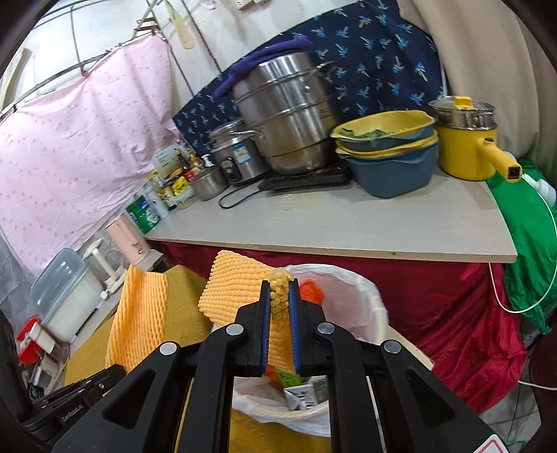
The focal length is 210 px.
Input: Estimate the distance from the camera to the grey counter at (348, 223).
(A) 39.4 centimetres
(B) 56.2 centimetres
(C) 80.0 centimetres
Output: (A)
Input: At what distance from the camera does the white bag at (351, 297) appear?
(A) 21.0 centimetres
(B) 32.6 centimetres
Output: (B)
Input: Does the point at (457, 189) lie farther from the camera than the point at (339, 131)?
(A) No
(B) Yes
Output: (A)
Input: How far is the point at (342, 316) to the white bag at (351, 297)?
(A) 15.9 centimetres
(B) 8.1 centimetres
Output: (B)
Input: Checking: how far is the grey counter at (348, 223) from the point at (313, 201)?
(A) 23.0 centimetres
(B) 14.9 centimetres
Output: (B)
